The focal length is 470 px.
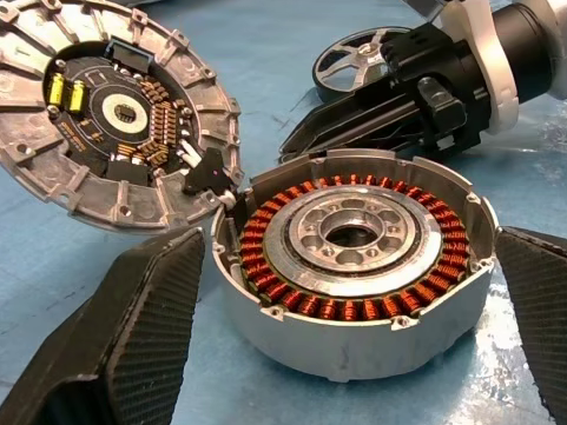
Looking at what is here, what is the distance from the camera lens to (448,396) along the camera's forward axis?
5.19 inches

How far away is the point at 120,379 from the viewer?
0.208 ft

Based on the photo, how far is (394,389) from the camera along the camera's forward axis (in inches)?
5.37

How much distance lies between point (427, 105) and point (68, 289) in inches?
6.44

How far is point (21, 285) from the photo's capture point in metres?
0.183

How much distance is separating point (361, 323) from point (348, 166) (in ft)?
0.272

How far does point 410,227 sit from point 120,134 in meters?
0.100

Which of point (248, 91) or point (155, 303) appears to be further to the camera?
point (248, 91)

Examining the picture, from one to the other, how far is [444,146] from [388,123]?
1.46 inches

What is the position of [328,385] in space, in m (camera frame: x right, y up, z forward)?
(0.013, -0.052, 0.138)

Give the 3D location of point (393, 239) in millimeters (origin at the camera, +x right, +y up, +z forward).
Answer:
(37, -9, 154)

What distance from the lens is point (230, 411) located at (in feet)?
0.431

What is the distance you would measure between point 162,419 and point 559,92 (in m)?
0.238

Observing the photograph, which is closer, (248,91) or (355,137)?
(355,137)

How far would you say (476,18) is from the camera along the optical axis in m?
0.196

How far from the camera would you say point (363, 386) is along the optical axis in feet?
0.451

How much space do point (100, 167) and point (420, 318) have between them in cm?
10.2

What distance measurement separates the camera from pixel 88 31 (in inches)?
5.98

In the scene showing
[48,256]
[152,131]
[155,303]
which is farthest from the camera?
[48,256]

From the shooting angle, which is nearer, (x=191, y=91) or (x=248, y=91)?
(x=191, y=91)

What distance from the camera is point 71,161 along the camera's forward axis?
0.131 m

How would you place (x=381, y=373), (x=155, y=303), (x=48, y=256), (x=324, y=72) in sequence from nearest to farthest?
(x=155, y=303) → (x=381, y=373) → (x=48, y=256) → (x=324, y=72)

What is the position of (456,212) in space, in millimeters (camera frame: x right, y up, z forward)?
(64, 0, 167)
